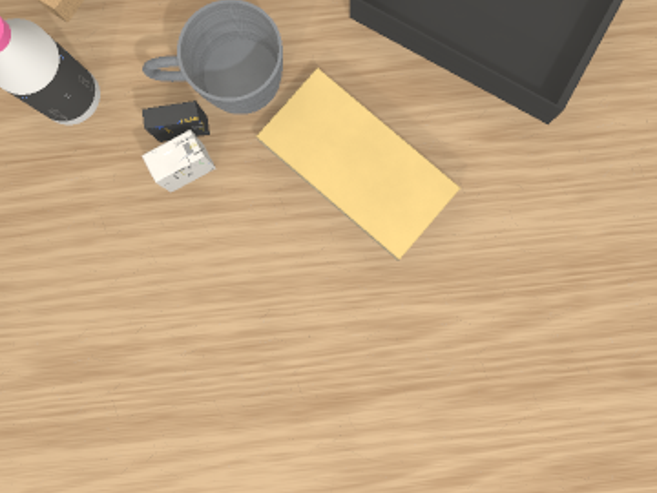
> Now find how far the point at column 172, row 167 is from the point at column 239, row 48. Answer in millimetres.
148
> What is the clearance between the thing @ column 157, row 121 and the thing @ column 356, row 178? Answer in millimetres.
47
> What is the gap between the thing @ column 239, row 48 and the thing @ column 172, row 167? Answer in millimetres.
30
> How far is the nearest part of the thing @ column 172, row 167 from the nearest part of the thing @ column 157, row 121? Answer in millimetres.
8
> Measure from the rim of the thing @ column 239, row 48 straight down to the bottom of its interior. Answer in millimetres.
75
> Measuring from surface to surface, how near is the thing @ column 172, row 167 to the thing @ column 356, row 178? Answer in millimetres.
47
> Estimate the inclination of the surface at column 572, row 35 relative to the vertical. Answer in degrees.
90
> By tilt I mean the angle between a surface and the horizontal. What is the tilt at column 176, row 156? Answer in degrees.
1
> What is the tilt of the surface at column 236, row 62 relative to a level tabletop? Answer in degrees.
0
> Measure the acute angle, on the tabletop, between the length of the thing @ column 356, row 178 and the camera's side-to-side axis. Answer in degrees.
41
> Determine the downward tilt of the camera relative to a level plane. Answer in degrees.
86
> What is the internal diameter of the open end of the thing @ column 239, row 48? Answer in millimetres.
85
